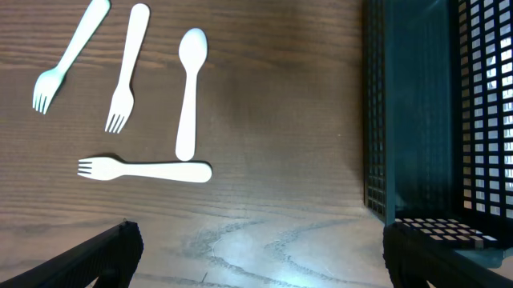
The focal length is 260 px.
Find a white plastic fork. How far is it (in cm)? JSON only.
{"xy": [98, 168], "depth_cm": 30.6}
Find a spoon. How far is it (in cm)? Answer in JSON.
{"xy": [193, 49], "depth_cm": 31.2}
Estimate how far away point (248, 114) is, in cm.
31.0
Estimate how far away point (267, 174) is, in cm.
30.7
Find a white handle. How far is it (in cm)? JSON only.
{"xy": [75, 43], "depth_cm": 31.4}
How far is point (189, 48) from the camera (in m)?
0.31
